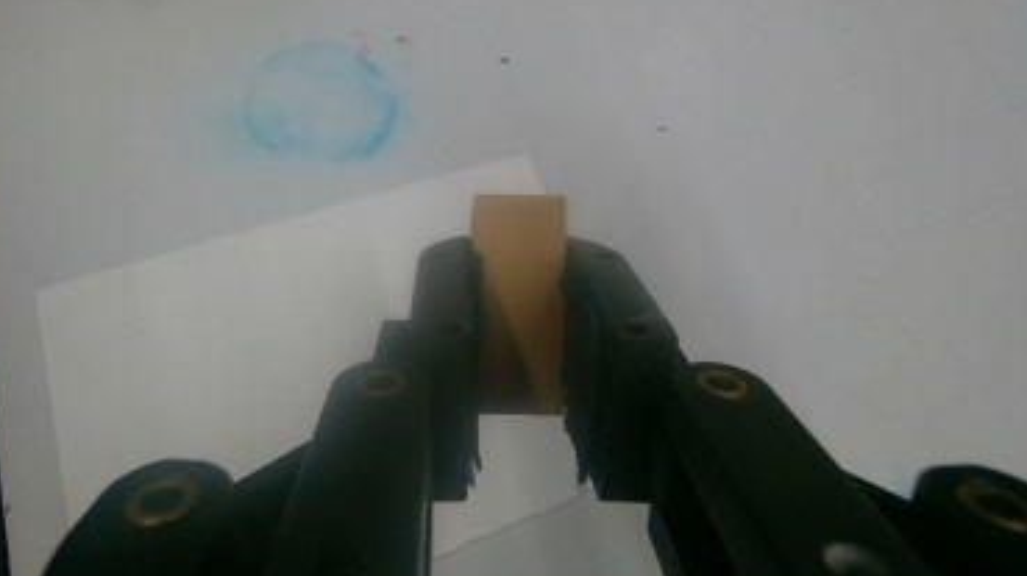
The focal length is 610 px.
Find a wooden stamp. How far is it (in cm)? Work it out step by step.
Pixel: (519, 296)
Opposite edges: (519, 196), (519, 410)
Apparent size = 410 − 196 = 214 px
True size ≈ 3.5 cm
Depth = focal length × true size ÷ apparent size = 610 × 3.5 ÷ 214 = 10.0 cm
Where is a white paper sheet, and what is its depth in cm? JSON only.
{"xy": [212, 343], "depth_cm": 16.8}
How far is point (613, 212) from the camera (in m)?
0.191
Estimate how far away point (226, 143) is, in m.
0.187
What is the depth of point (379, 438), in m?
0.064
